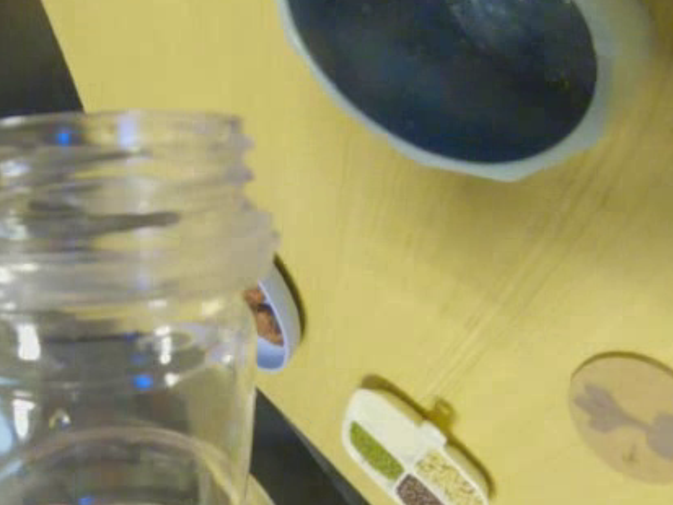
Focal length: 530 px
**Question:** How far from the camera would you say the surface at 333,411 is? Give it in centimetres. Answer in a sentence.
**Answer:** The range from the camera to the surface at 333,411 is 48.9 cm.

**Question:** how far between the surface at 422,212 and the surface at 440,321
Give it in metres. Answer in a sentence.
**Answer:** The distance separating the surface at 422,212 and the surface at 440,321 is roughly 0.079 m.

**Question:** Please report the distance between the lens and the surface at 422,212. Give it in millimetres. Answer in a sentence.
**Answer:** The distance between the lens and the surface at 422,212 is 282 mm.

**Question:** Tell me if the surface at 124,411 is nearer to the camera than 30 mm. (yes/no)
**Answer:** no

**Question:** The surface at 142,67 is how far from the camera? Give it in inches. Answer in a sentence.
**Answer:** Along the camera's viewing axis, the surface at 142,67 is 15.0 in out.

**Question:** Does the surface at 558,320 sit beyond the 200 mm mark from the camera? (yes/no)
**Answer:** yes

